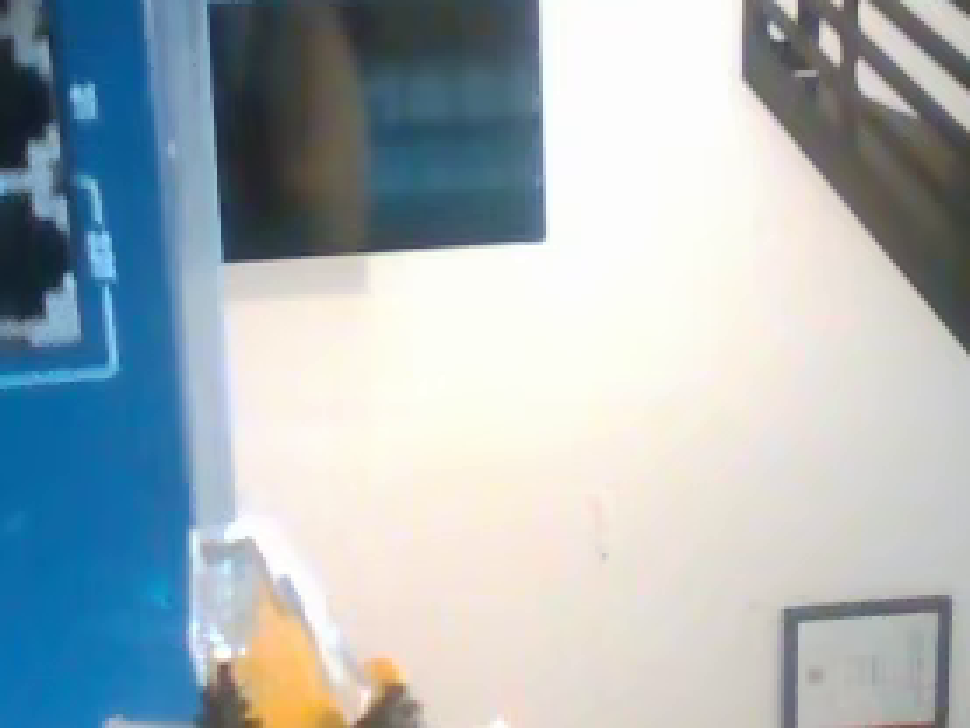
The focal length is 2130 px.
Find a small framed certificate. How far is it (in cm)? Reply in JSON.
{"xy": [866, 663], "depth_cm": 383.0}
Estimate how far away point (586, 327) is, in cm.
322.8
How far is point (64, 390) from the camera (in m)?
0.20
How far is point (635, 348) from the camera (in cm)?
325.5
